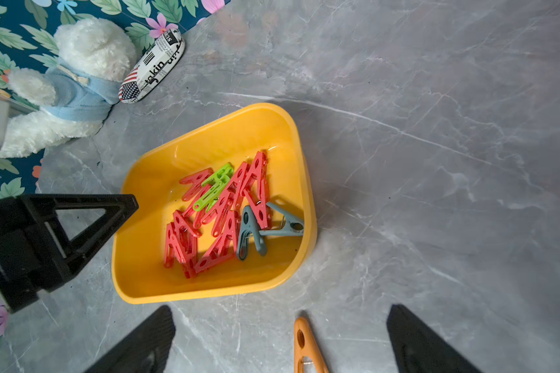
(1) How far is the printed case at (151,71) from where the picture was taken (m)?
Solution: 0.396 metres.
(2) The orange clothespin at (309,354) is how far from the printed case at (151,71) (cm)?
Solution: 46.6 centimetres.
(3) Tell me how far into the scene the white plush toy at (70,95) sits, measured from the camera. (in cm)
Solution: 39.2 centimetres.
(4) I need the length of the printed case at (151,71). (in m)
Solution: 0.159 metres.
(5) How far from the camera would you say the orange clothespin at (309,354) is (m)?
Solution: 0.194 metres.
